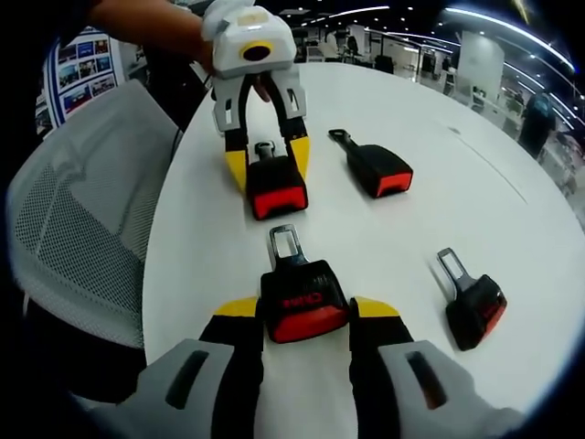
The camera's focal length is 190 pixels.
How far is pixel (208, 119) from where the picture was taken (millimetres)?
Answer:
422 millimetres
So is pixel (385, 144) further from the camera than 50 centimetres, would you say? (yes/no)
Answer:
No
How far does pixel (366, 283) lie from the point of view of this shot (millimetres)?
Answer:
140 millimetres
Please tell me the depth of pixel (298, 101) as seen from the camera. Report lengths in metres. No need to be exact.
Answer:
0.18 metres
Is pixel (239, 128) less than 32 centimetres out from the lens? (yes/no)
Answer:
Yes
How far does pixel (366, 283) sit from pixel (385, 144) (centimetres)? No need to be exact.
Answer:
24 centimetres
